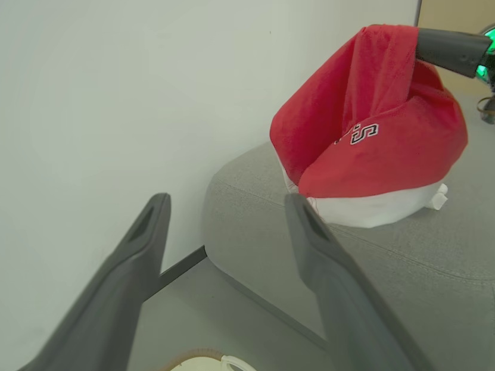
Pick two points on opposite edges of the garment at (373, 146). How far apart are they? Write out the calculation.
True span ≈ 14.8 cm
Edge pixels: (327, 61), (410, 213)
Apparent span = √((410 − 327)² + (213 − 61)²) = 173 px
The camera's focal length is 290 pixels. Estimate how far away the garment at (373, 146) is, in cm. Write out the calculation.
Depth = focal length × true span ÷ apparent span = 290 × 14.8 ÷ 173 = 24.8 cm
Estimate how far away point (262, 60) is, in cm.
80.2
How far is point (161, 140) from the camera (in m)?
0.642
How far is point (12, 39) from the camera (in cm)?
40.9
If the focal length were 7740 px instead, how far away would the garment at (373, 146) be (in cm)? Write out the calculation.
Depth = focal length × true span ÷ apparent span = 7740 × 14.8 ÷ 173 = 662.2 cm
